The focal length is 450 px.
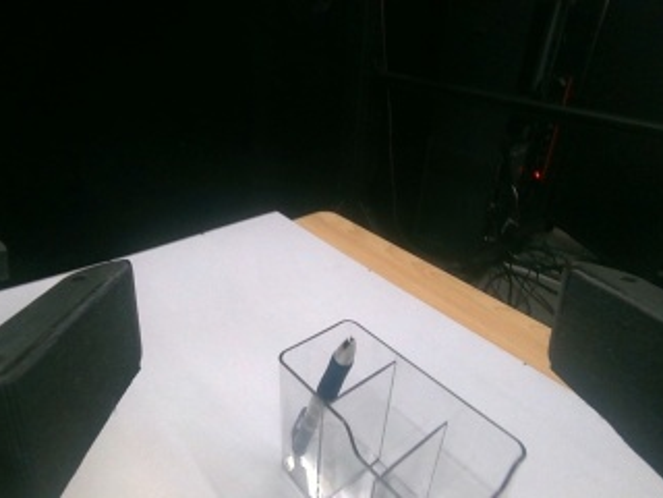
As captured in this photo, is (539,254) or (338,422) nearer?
(338,422)

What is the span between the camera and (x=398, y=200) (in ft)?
5.45

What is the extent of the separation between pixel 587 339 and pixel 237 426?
306 mm

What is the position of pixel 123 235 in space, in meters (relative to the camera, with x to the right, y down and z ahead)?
(-0.424, -0.028, 0.885)

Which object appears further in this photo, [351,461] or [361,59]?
[361,59]

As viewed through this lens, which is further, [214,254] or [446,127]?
[446,127]

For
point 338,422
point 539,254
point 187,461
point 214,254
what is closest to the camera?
point 338,422

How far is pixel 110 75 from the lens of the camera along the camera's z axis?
0.77 meters

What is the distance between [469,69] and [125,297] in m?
1.66

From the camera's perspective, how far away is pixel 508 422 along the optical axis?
0.37 m

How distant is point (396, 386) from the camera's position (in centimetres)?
28.3

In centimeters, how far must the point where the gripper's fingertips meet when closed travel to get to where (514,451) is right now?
17.3

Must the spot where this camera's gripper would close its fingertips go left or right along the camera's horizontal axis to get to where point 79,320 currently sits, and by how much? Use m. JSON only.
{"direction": "left", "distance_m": 0.035}

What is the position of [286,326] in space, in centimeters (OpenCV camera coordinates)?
(-4.5, 7.8, 45.1)

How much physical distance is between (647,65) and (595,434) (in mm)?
1602

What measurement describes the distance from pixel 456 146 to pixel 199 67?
0.97m

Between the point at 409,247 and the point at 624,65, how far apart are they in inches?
37.42

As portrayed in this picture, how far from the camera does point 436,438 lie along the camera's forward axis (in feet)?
0.85

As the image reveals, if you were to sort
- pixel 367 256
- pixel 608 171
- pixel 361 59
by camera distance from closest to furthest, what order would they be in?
pixel 367 256 < pixel 361 59 < pixel 608 171

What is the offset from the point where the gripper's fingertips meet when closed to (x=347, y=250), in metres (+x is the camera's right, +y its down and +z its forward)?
(0.021, -0.005, 0.518)

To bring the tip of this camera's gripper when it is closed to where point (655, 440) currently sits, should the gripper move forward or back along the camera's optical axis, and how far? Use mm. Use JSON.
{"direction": "back", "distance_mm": 38}

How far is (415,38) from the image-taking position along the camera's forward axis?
4.860ft

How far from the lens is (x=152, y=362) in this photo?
0.39 m

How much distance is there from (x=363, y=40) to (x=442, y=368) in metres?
1.09

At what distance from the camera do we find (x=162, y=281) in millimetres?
504

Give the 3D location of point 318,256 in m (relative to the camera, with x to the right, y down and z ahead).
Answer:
(-0.018, 0.009, 0.577)

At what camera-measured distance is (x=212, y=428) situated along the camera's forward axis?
1.109ft
